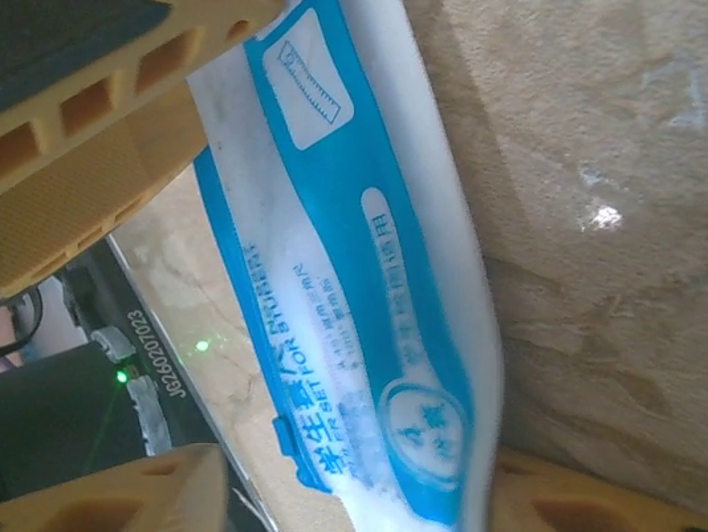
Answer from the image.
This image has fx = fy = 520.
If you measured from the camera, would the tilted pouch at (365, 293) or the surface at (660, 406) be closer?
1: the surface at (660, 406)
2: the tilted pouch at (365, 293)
1
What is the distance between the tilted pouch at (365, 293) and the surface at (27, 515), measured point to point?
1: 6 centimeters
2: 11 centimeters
1
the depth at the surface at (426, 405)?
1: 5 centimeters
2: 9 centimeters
2
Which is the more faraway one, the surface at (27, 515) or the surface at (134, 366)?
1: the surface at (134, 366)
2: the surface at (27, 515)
1
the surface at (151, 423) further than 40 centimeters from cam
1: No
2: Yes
1
